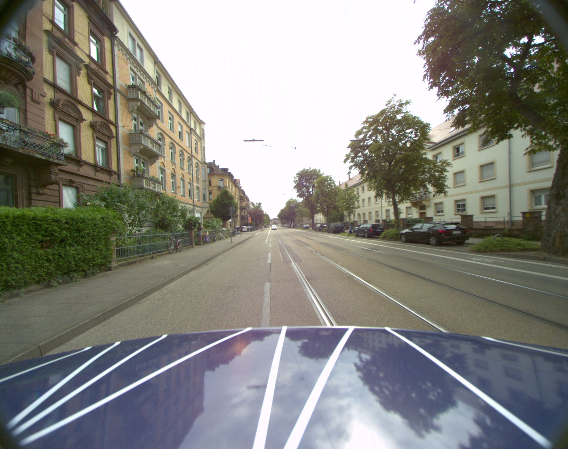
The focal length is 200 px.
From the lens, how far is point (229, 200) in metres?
38.7

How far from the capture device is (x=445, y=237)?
11073mm

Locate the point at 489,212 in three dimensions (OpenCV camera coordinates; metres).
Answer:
(19.04, -1.29, 18.59)

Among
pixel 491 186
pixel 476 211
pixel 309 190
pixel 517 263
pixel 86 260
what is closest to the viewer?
pixel 86 260

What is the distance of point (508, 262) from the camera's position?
7.18 metres

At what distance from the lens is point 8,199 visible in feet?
30.8

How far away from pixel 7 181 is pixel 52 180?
1472 millimetres

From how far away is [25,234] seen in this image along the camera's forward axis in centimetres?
466

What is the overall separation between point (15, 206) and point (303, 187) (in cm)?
4001

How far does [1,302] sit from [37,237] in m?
1.49

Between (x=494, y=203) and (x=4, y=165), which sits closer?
(x=4, y=165)

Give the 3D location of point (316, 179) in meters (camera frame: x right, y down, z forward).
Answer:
(5.81, -8.58, 36.46)

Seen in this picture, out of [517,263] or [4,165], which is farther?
[4,165]

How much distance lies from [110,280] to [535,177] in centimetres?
2684

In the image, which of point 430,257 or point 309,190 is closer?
point 430,257

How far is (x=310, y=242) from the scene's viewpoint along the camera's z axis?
661 inches

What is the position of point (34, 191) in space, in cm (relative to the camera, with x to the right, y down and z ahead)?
(-1245, -177, 993)

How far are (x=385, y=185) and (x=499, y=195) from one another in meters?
10.5

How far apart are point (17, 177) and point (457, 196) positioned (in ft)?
111

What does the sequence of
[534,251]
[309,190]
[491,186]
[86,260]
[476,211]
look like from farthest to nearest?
[309,190] > [476,211] > [491,186] > [534,251] > [86,260]

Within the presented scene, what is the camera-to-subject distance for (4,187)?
9347 mm

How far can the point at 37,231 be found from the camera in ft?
16.0

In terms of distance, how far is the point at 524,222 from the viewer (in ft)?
36.9
